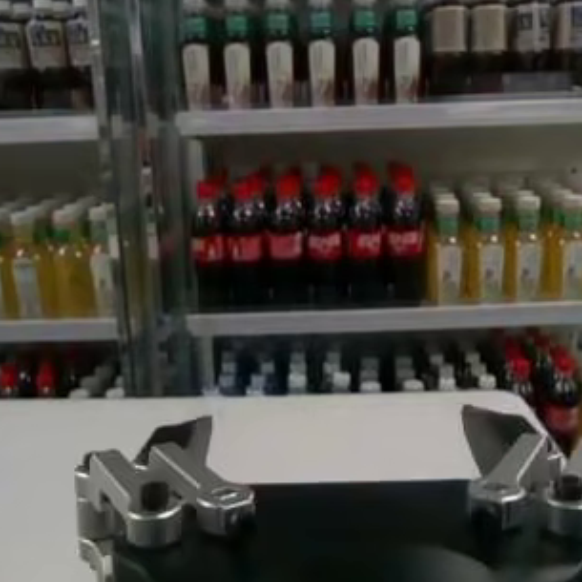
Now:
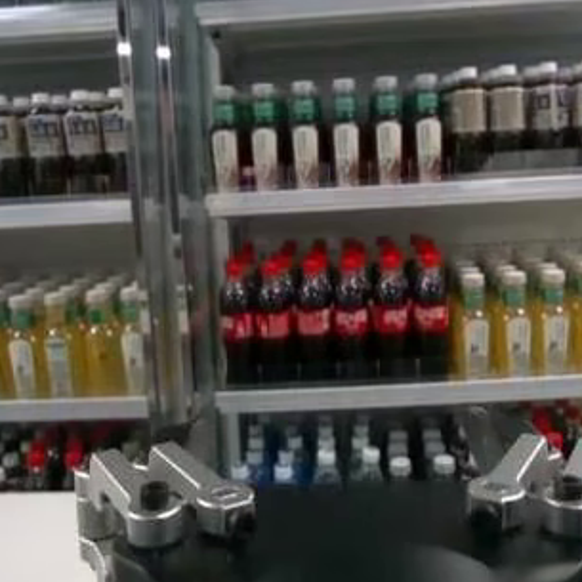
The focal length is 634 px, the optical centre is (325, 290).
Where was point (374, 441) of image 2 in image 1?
[346, 367]
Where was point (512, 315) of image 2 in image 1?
[485, 242]
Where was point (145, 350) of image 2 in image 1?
[115, 273]
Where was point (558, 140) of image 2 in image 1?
[539, 62]
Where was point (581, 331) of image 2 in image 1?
[553, 259]
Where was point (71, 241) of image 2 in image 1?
[40, 162]
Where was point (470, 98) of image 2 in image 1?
[450, 16]
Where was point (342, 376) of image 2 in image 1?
[314, 301]
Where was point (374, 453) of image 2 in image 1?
[345, 377]
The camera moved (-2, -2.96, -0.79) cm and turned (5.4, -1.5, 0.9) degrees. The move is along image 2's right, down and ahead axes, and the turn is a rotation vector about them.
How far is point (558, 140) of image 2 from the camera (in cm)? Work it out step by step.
Match in image 1: (539, 62)
Lens distortion: small
With the camera's turn undone = (539, 62) rotated by (-5.4, 1.5, -0.9) degrees = (548, 122)
Parallax in y = 122 - 140 = -18 px
Pixels from centre = 122 - 290 = -168 px
Depth = (focal length * move down - pixels from centre * move ahead) / parallax = (634 * (-2.96) - (-168) * (-0.79)) / (-18) = (-1876.64 - 132.72) / (-18) = -2009.36 / (-18) = 111.6 cm
